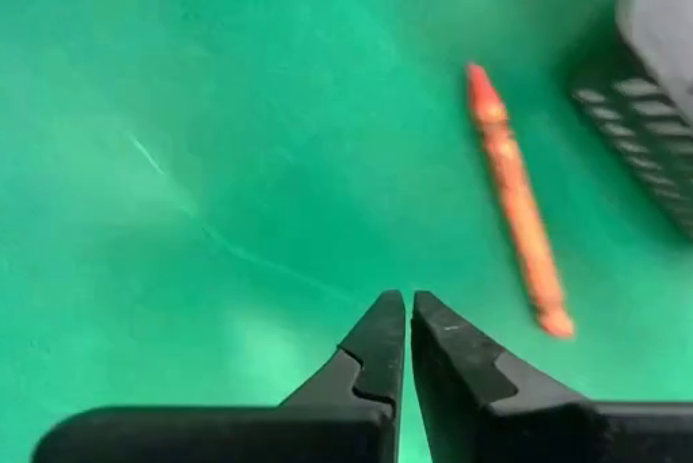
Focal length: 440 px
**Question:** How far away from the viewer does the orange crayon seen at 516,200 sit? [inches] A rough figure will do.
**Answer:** Maybe 6 inches.

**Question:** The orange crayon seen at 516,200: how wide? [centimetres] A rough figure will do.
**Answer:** That'd be about 1 centimetre.

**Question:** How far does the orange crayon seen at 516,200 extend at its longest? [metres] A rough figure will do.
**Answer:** Somewhere around 0.10 metres.

